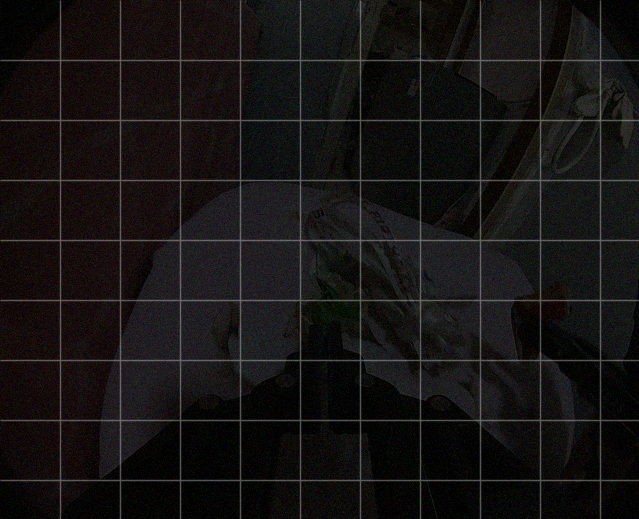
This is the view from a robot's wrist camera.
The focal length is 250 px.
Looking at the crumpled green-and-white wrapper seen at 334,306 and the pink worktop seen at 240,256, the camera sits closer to the crumpled green-and-white wrapper.
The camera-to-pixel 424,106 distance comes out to 771 mm.
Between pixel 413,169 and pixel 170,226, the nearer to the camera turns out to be pixel 170,226.
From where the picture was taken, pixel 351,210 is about 266 mm away.
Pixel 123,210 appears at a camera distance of 129 mm.
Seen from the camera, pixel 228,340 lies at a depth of 128 mm.
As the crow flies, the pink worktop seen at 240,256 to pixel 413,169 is 1054 mm.
